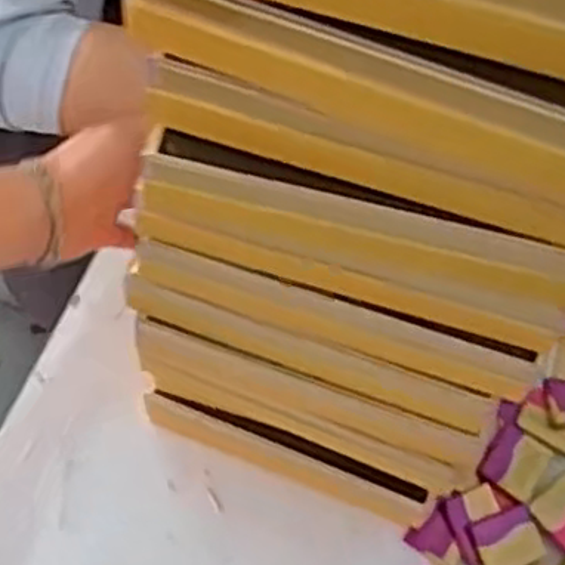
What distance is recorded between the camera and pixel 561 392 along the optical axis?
24.68 inches

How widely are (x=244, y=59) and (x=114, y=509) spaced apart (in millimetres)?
362

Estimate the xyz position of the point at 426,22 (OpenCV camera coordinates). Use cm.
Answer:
(3.9, -7.1, 25.9)

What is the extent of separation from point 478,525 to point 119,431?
22.2 centimetres

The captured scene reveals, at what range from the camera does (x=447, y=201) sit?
1.053 feet

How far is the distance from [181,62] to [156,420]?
1.122 feet

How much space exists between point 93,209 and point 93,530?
19.0 cm

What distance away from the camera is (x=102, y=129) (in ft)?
1.729

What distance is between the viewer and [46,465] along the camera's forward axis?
583 mm

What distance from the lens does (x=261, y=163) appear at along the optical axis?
32.6 centimetres

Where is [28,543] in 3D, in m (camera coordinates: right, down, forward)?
(-0.149, 0.152, 0.562)

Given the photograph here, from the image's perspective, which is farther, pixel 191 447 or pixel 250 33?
pixel 191 447

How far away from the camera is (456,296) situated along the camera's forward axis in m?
0.367

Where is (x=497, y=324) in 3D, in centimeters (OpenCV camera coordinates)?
(8.2, 1.5, 37.4)

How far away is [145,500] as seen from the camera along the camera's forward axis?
1.904 feet

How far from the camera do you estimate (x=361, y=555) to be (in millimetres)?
578

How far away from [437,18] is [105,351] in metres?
0.413

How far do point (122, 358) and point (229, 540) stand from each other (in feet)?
0.433

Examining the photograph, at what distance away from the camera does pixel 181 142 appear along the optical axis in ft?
1.079
